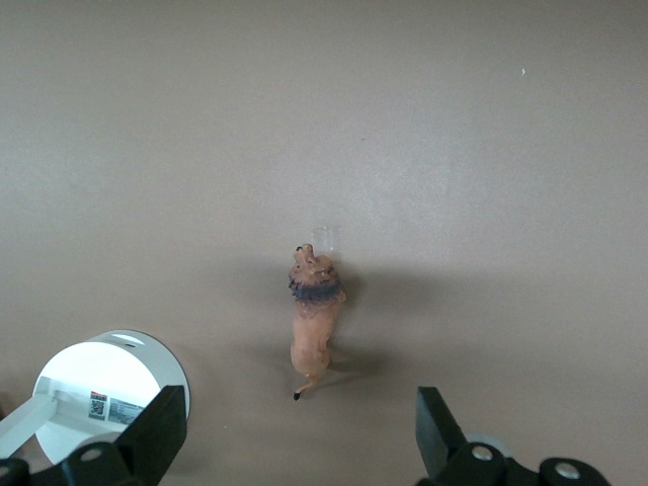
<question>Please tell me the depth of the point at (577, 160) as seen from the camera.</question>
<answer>Roughly 28.4 cm from the viewpoint.</answer>
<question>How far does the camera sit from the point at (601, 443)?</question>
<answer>29.1 cm.</answer>
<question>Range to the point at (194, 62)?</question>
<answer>Depth: 31.8 cm.</answer>
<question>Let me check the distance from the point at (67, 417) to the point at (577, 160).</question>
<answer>The distance is about 44.1 cm.</answer>
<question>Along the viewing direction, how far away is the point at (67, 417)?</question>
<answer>31.3 cm or so.</answer>
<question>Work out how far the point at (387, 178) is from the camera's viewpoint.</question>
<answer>30.2 cm from the camera.</answer>
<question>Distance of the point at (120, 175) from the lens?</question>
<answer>It's 33.0 cm away.</answer>
